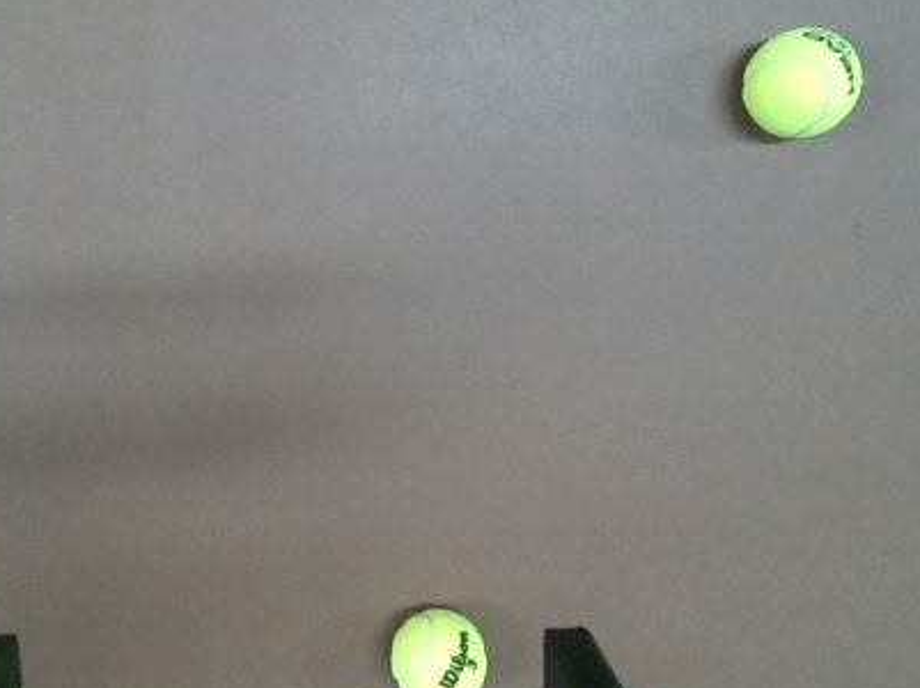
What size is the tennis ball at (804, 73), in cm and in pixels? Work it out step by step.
Real size ≈ 6.6 cm
Edges: (804, 28), (804, 136)
Size in the image = 136 - 28 = 108 px
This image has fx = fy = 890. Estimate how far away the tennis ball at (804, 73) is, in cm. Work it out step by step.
Distance from the camera = focal length * real size / size in the image = 890 * 6.6 / 108 = 54.4 cm
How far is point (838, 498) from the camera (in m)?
0.641
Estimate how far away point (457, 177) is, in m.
0.601
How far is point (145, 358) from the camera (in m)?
0.631
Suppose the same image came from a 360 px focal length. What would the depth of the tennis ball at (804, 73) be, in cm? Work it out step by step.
Distance from the camera = focal length * real size / size in the image = 360 * 6.6 / 108 = 22.0 cm
